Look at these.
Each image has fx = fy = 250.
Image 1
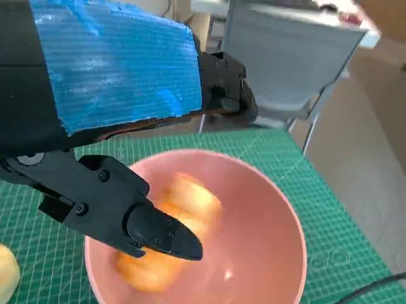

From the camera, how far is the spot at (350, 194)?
1376 mm
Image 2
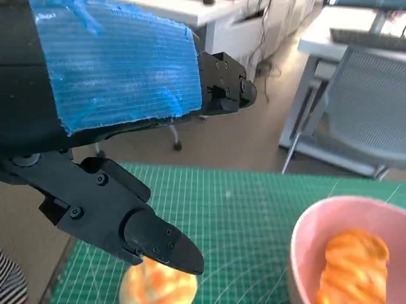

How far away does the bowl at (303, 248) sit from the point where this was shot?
285 mm
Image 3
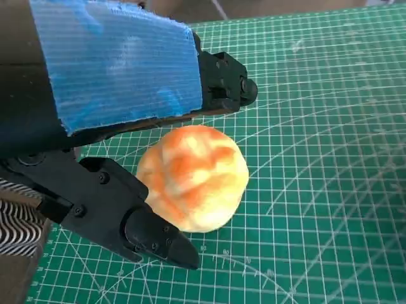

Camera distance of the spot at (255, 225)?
180 mm
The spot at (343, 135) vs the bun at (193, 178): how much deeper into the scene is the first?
55 mm
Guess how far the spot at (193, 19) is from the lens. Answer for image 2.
1058 mm
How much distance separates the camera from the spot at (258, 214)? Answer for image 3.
183 mm
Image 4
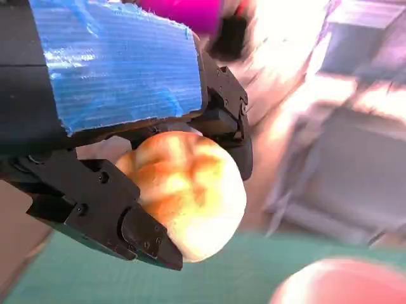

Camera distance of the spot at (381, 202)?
832 mm
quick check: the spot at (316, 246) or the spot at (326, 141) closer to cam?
the spot at (316, 246)
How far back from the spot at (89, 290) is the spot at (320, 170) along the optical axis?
566 mm
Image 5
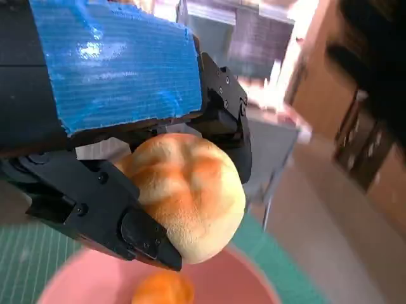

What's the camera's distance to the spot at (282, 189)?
2169 mm
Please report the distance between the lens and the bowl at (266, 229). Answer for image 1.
278 mm
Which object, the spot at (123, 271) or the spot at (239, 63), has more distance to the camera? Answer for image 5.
the spot at (239, 63)
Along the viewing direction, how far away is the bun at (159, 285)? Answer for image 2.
242 mm
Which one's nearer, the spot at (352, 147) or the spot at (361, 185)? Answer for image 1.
the spot at (361, 185)
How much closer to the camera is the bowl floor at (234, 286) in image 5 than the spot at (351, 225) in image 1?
94 mm
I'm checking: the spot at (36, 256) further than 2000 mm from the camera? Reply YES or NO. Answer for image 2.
NO
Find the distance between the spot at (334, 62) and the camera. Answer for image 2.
907 mm
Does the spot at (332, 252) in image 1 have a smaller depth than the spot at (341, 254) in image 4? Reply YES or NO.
YES
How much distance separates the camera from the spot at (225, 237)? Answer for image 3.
179 mm
